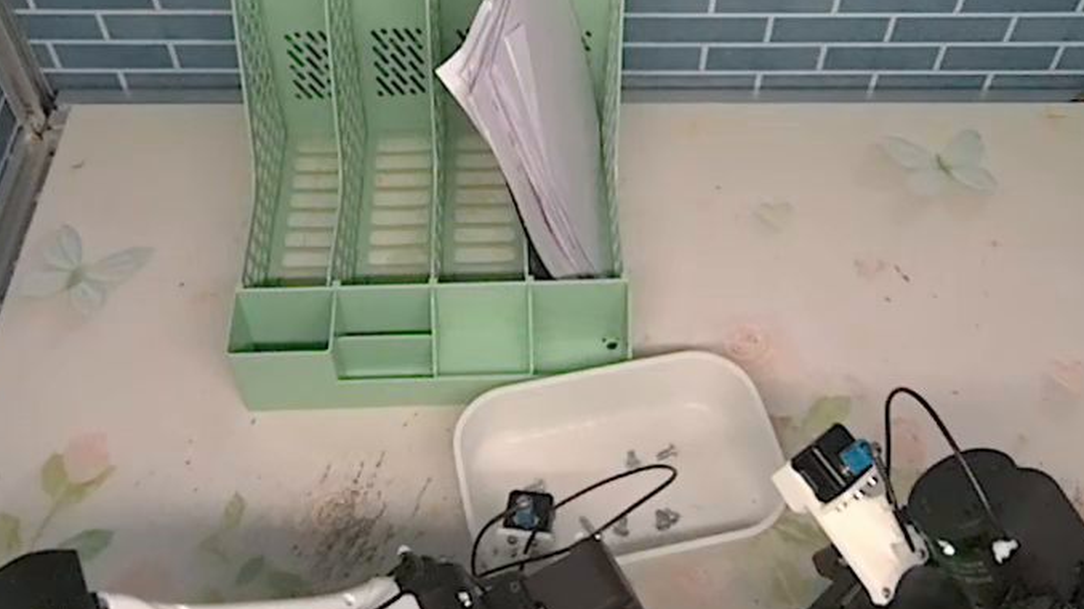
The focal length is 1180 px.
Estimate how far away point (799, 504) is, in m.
0.672
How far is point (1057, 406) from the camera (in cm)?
102.1
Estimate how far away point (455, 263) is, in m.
1.098
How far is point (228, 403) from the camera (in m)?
1.009
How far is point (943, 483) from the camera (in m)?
0.591
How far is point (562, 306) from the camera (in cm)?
101.0
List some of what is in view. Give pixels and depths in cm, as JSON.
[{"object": "green plastic file organizer", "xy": [381, 250], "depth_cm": 110.4}]
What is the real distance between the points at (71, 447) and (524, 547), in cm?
43.1
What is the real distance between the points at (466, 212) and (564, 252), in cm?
15.1
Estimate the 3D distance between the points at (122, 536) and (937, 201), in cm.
79.6
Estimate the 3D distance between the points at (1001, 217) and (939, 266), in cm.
10.0
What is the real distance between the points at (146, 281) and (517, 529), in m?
0.478
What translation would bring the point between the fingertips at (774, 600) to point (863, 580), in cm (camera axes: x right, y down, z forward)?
3.2, -4.2, -9.2
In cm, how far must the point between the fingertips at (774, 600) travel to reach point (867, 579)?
10.7
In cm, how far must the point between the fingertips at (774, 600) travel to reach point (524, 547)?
16.4
